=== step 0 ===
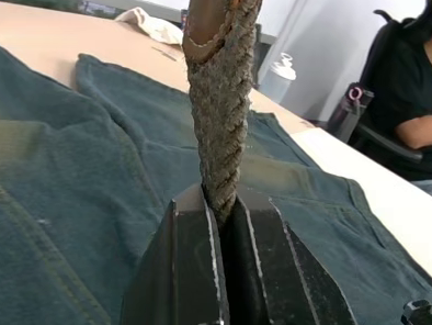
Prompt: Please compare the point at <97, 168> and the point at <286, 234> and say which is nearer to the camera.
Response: The point at <286, 234>

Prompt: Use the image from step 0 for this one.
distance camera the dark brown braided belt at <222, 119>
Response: About 0.082m

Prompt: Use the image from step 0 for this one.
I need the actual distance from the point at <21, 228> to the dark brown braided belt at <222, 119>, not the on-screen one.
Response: About 0.170m

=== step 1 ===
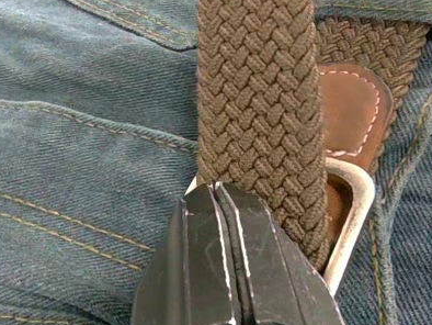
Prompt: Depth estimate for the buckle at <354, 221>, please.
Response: About 0.090m

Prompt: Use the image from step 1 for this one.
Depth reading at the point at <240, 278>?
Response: About 0.065m

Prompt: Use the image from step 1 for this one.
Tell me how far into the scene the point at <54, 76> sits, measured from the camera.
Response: About 0.133m

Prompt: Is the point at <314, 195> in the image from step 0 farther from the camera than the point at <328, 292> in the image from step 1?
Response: Yes

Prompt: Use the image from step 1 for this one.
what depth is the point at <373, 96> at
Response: About 0.113m

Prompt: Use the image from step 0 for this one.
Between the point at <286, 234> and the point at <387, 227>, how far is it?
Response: About 0.442m

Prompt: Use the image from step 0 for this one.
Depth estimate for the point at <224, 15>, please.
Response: About 0.087m

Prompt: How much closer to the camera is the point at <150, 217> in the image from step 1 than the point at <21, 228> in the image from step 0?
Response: 0.111m

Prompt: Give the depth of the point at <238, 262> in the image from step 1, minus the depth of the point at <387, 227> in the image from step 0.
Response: -0.410m

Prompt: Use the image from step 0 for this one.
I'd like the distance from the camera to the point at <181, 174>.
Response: About 0.326m

